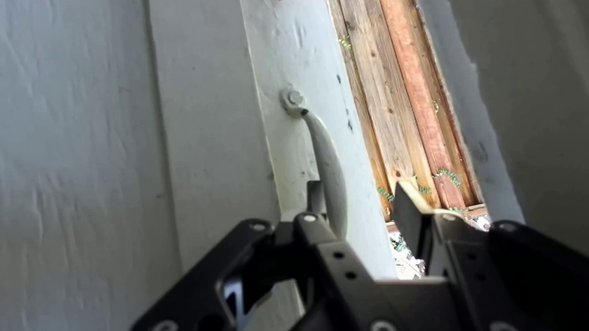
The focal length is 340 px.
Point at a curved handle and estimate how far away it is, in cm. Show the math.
Position in the image: (324, 146)
Endpoints: (295, 91), (347, 223)
Span in the image = √((347 - 295)² + (223 - 91)²) = 142 px
Actual span ≈ 8.0 cm
Depth = focal length × actual span / span in the image = 340 × 8.0 / 142 = 19.2 cm
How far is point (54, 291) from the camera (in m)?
0.128
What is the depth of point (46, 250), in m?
0.130
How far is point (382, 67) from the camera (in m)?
2.092
